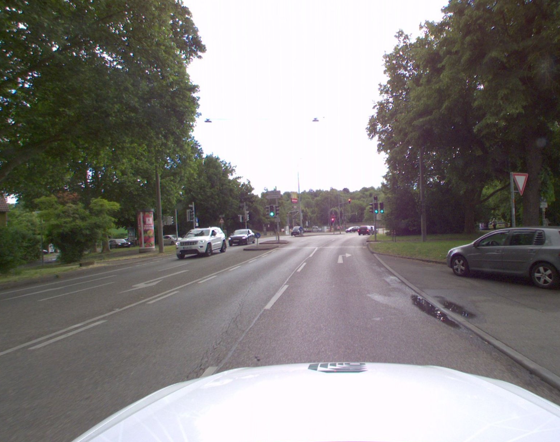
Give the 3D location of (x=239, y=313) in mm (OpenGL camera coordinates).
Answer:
(-698, -1702, -6651)

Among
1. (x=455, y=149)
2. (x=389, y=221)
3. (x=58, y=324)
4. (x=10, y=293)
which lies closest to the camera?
(x=58, y=324)

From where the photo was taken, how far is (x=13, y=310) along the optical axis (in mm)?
8553

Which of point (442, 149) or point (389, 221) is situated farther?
point (389, 221)

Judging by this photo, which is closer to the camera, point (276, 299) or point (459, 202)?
point (276, 299)

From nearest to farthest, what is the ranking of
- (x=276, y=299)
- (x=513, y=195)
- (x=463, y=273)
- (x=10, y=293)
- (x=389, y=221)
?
(x=276, y=299) → (x=463, y=273) → (x=513, y=195) → (x=10, y=293) → (x=389, y=221)

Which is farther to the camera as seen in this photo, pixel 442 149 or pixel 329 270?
pixel 442 149

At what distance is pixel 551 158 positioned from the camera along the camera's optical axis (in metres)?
15.8

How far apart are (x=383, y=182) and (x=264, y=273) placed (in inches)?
1128

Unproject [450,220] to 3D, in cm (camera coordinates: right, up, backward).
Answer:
(1785, 9, -3424)

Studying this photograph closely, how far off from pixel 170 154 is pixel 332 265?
1520cm

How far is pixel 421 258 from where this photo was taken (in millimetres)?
14020

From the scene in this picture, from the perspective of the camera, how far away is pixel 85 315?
7364mm

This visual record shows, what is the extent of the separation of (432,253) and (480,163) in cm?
495

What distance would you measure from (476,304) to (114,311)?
23.5ft

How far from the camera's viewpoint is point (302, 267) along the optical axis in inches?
542

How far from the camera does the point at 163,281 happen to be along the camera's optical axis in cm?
1169

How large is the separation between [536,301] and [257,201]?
223 feet

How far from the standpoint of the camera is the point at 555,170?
606 inches

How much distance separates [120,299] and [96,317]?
205 centimetres

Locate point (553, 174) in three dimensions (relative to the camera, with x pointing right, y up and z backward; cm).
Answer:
(1321, 224, -1521)

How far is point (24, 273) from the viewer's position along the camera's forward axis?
59.8ft

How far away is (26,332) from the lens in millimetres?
6364
